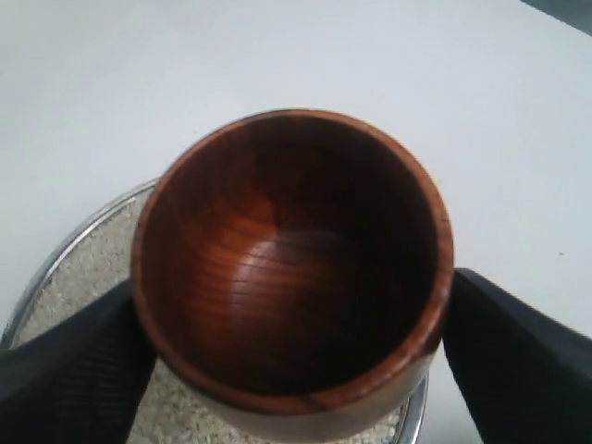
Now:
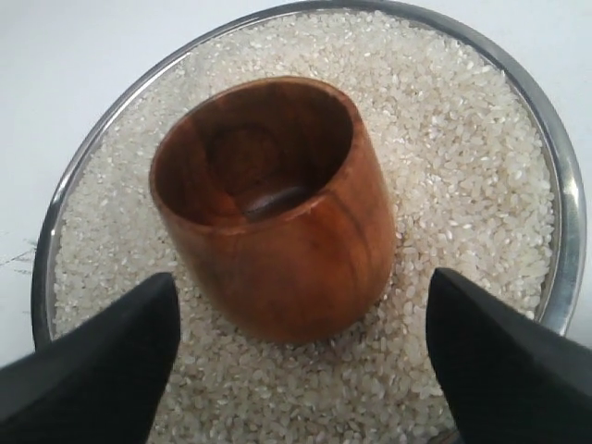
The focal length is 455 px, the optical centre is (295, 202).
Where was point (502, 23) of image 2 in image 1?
hidden
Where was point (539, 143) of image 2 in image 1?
hidden
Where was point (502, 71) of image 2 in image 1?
hidden
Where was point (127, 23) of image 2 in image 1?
[73, 155]
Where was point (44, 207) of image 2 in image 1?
out of view
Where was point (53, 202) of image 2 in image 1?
[4, 332]
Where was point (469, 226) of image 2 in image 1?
hidden
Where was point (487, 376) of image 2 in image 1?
on the gripper
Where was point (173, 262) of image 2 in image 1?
hidden
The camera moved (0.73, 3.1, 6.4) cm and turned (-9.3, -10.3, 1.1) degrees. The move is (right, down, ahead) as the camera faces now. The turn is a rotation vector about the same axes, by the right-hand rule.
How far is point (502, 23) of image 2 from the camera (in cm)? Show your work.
Match in image 1: hidden, so can't triangulate
Depth ~ 23.7 cm
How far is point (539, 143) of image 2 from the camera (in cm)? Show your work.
Match in image 1: hidden, so can't triangulate
Depth ~ 17.0 cm
